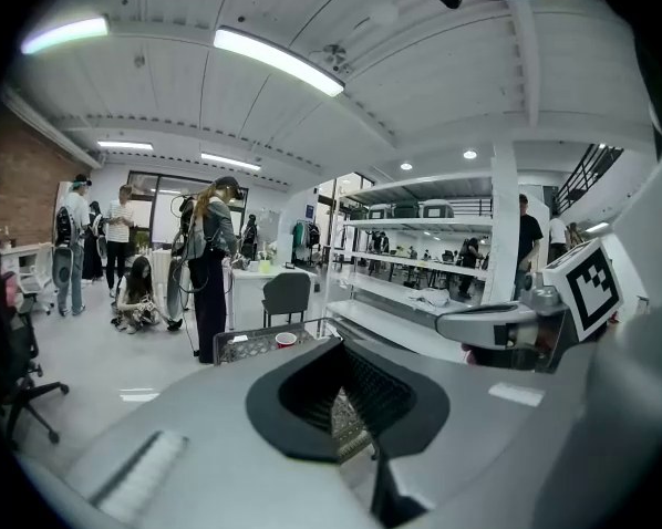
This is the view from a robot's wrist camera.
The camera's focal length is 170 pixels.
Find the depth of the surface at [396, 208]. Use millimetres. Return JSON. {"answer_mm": 1792}
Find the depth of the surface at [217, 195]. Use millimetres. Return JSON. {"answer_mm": 1109}
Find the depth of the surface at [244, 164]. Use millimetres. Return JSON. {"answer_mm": 2810}
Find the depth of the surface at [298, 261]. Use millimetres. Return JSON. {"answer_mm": 5573}
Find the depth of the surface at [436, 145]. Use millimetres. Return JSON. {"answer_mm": 1752}
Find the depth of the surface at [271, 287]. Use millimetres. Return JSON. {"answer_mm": 1356}
